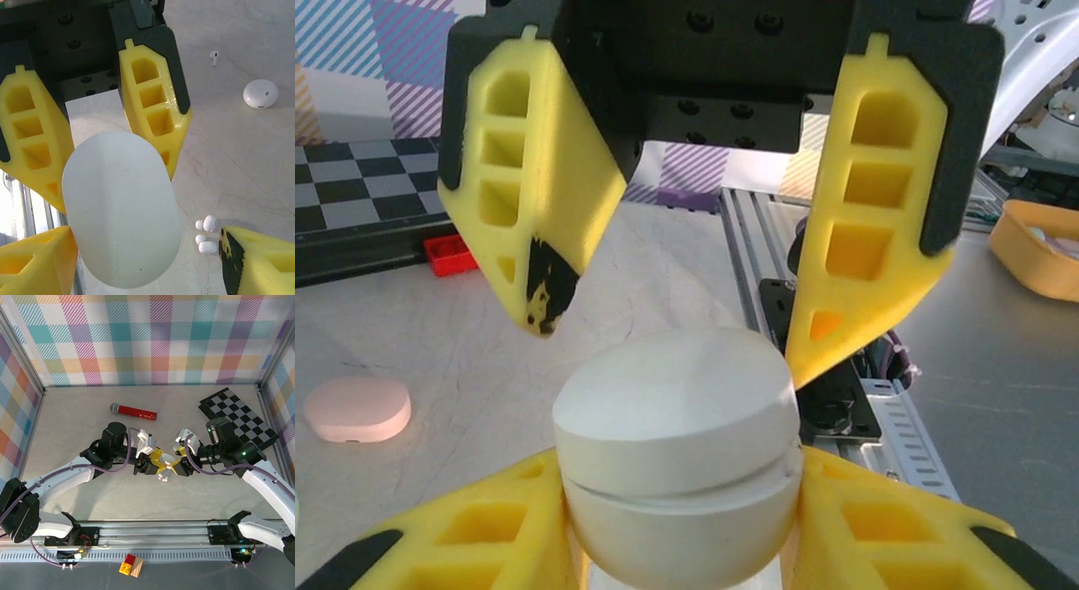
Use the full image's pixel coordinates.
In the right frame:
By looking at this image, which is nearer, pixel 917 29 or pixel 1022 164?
pixel 917 29

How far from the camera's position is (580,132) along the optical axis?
0.115 meters

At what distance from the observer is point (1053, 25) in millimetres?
301

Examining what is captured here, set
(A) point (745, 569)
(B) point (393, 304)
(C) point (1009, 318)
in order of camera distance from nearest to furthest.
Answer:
(A) point (745, 569)
(B) point (393, 304)
(C) point (1009, 318)

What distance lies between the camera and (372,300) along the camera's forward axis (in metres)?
0.409

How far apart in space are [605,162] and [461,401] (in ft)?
0.938

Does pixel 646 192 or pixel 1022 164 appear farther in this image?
pixel 1022 164

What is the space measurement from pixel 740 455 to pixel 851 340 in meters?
0.037

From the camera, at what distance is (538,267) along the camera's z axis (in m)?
0.105

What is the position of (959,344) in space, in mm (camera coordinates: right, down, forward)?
(306, 53, 522)

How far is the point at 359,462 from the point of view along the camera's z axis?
1.000 feet

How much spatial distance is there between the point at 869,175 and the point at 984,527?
0.191 ft

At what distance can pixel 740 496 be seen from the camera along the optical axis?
2.50 inches

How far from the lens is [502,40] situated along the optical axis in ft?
0.330

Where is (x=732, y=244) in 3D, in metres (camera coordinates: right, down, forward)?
(0.064, -0.064, 0.588)

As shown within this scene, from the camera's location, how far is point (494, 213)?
10.8cm

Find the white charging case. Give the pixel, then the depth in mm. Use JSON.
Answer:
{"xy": [677, 443], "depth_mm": 60}
